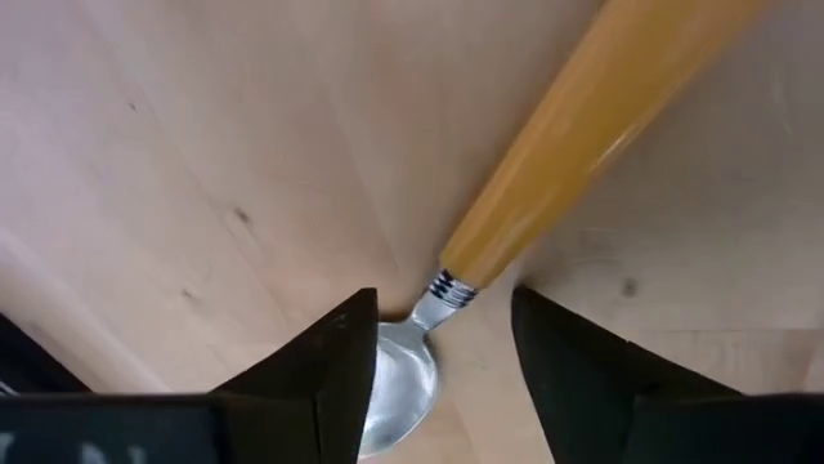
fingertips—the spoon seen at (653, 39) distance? 7.3 cm.
